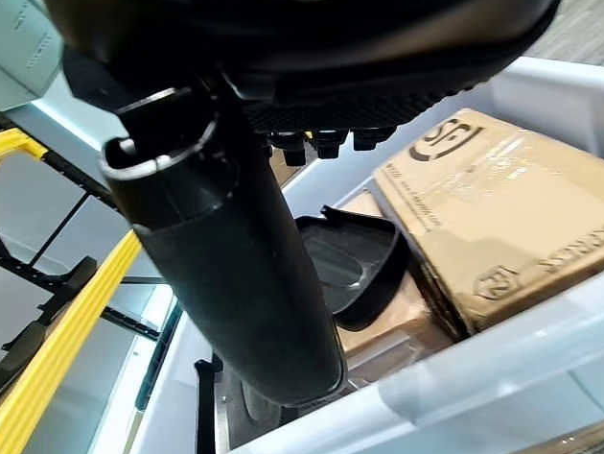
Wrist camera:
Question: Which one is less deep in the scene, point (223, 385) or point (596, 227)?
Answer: Point (596, 227).

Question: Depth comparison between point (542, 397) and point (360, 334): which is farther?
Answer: Point (360, 334).

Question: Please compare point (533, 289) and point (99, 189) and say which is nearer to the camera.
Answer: Point (533, 289).

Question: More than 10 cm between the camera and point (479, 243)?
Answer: Yep.

